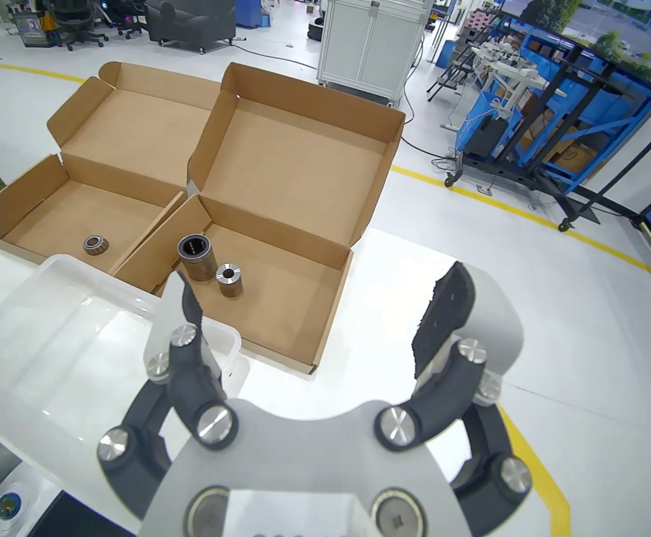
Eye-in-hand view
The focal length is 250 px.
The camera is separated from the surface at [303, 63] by 2779 millimeters.
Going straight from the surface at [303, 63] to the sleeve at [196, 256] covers 3321 millimeters.
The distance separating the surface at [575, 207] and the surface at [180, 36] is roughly 4143 millimeters.
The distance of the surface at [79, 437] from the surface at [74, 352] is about 119 millimeters.
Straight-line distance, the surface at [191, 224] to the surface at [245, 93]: 267 millimeters.
